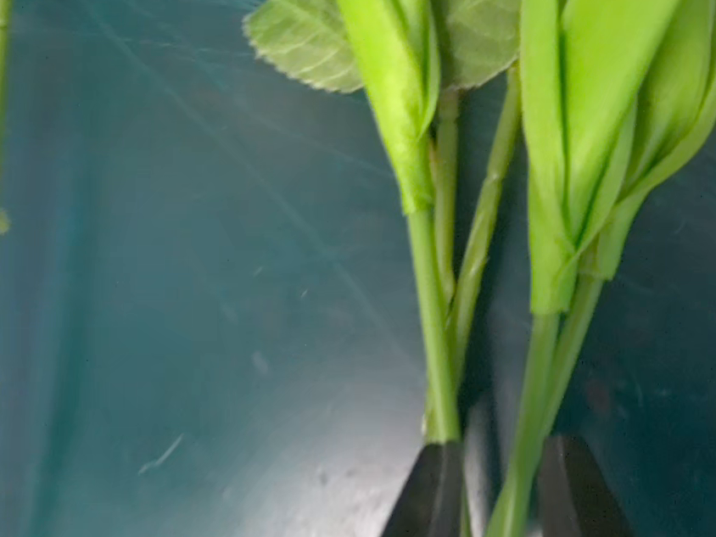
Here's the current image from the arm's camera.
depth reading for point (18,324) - 0.19 m
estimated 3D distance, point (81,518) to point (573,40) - 0.17 m
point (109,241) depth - 0.18 m
